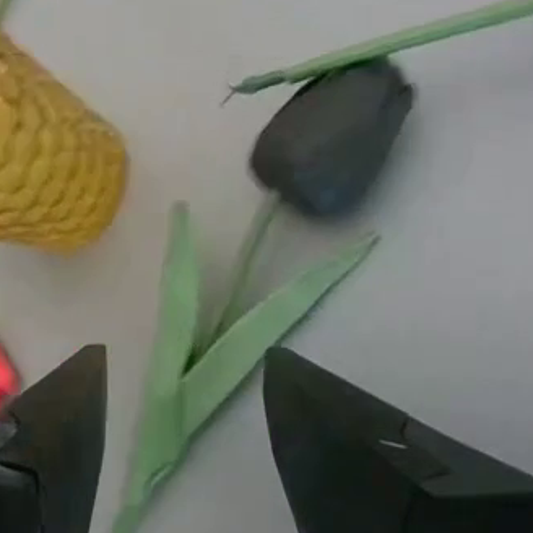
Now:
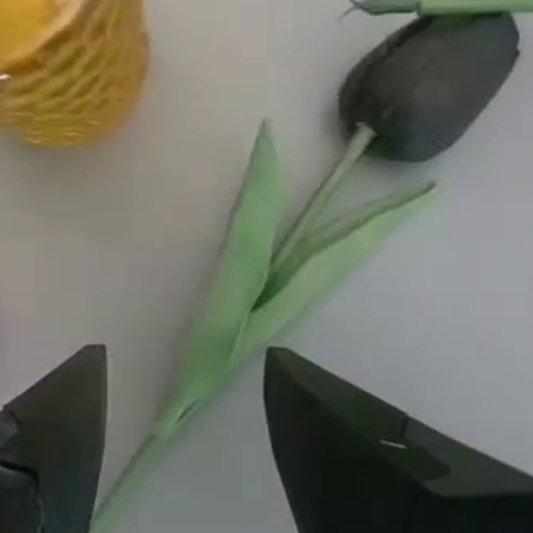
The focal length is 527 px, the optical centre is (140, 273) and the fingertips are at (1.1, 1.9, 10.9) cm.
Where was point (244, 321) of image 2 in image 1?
[178, 388]
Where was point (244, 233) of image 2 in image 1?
[172, 304]
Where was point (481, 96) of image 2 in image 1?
[380, 140]
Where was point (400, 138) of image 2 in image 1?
[308, 194]
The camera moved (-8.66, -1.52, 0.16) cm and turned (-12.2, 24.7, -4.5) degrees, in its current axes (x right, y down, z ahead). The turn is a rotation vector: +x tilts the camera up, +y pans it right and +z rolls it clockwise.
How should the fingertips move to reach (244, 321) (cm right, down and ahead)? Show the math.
Same point in image 1: (178, 388)
Lens distortion: small
With the camera's turn undone = (178, 388) rotated by (12.2, -24.7, 4.5) degrees = (-62, 270)
Disparity in x = -62 - 244 = -306 px
Pixels from centre = -62 - 140 = -202 px
Depth = (focal length * move right - pixels from centre * move ahead) / disparity = (527 * (-8.66) - (-202) * 0.16) / (-306) = (-4563.82 - (-32.32)) / (-306) = -4531.5 / (-306) = 14.8 cm
Right of the camera = (x - centre x) * depth / focal length = (244 - 140) * 14.8 / 527 = 2.9 cm
Down from the camera = (y - centre y) * depth / focal length = (321 - 273) * 14.8 / 527 = 1.3 cm
Offset = (right, down, depth) - fingertips = (2.9, 1.3, 14.8) - (1.1, 1.9, 10.9) = (1.8, -0.6, 3.9) cm
Between the fingers? no
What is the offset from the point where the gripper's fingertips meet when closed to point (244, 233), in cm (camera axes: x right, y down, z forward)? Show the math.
Same point in image 1: (172, 304)
Lens distortion: small
With the camera's turn undone = (172, 304) rotated by (12.2, -24.7, 4.5) degrees = (-64, 181)
Disparity in x = -64 - 244 = -308 px
Pixels from centre = -64 - 140 = -204 px
Depth = (focal length * move right - pixels from centre * move ahead) / disparity = (527 * (-8.66) - (-204) * 0.16) / (-308) = (-4563.82 - (-32.64)) / (-308) = -4531.18 / (-308) = 14.7 cm
Right of the camera = (x - centre x) * depth / focal length = (244 - 140) * 14.7 / 527 = 2.9 cm
Down from the camera = (y - centre y) * depth / focal length = (233 - 273) * 14.7 / 527 = -1.1 cm
Offset = (right, down, depth) - fingertips = (2.9, -1.1, 14.7) - (1.1, 1.9, 10.9) = (1.8, -3.0, 3.8) cm
Between the fingers? no
